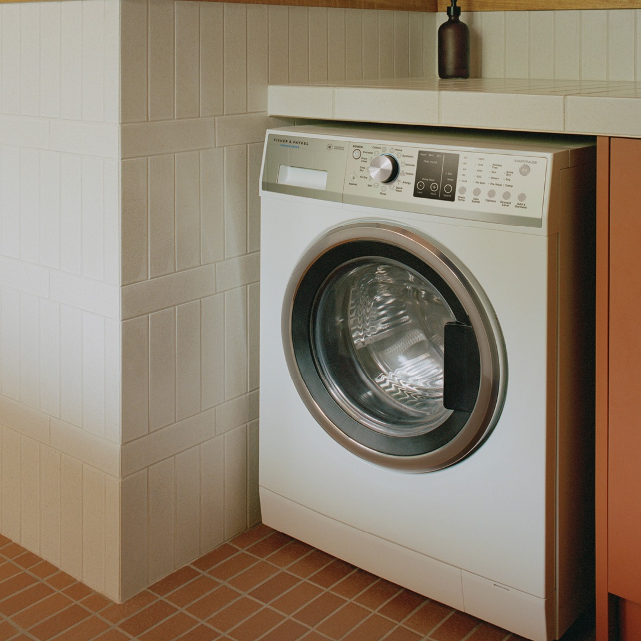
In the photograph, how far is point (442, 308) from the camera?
5.43 ft

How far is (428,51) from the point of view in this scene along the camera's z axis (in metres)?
2.36

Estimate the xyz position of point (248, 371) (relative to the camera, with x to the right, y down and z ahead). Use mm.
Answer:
(-172, 123, 1979)

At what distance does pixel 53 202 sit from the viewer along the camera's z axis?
5.70 feet

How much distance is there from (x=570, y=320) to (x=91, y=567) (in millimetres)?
1146

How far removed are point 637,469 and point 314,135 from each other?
35.8 inches

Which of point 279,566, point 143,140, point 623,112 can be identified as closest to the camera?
point 623,112

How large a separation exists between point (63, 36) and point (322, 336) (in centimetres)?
81

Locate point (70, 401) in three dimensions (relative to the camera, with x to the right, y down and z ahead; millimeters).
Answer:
(-543, 176, 1790)

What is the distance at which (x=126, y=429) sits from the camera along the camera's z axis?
1699 mm

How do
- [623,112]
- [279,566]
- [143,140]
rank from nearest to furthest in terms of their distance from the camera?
[623,112] → [143,140] → [279,566]

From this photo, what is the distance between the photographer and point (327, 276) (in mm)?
1727

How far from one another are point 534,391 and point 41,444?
110 centimetres

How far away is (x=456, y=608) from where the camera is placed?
1.70 m

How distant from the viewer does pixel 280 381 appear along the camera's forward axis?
189 cm

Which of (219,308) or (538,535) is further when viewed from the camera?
(219,308)

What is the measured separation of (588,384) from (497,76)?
1015 mm

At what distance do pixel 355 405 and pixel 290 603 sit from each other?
17.6 inches

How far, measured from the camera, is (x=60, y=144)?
1.69 m

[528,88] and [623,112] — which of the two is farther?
[528,88]

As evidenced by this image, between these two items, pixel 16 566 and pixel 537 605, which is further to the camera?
pixel 16 566

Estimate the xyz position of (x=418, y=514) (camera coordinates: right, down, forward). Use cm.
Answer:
(20, 40, 170)

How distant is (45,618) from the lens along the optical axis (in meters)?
1.71
